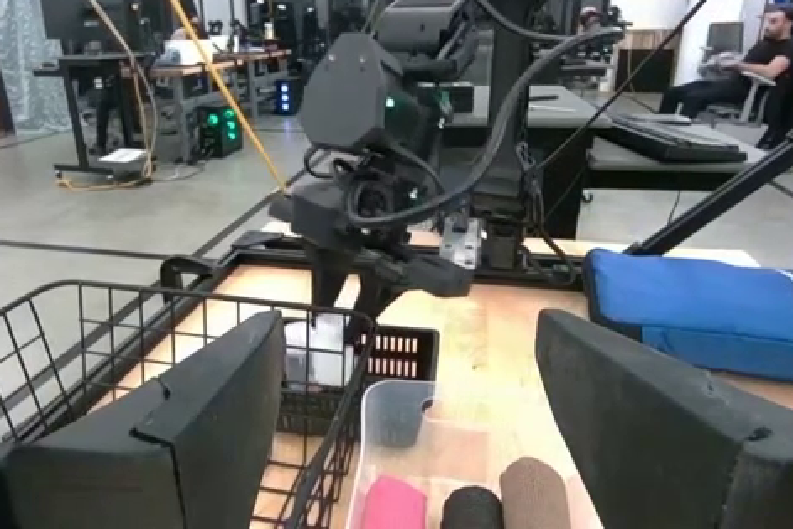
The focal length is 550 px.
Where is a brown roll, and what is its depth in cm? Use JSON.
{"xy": [531, 481], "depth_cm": 33.1}
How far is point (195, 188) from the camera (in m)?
3.932
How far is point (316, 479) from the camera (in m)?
0.273
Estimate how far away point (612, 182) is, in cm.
111.4
